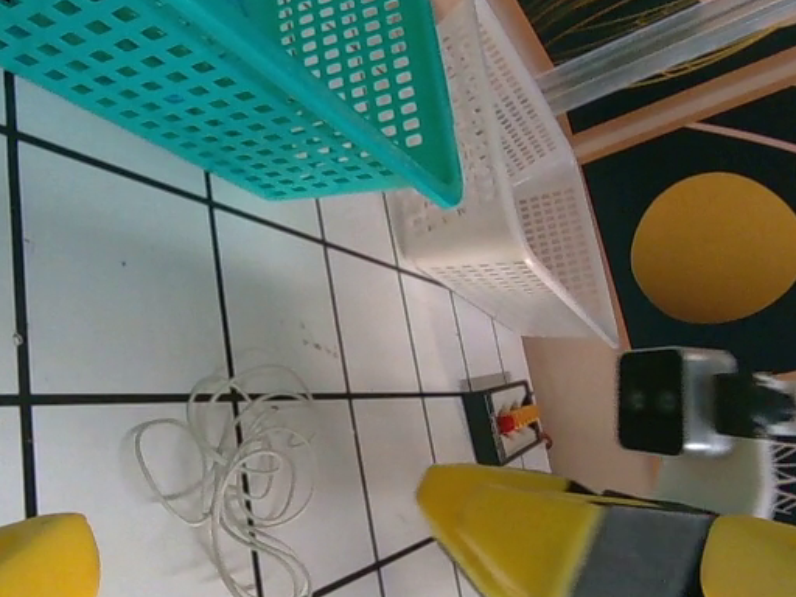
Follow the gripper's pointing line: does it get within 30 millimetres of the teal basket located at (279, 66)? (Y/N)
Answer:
N
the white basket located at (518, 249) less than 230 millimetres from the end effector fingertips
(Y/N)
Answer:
N
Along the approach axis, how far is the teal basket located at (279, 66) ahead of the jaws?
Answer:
14 centimetres
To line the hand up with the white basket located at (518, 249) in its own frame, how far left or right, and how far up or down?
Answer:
9 centimetres right and 7 centimetres down
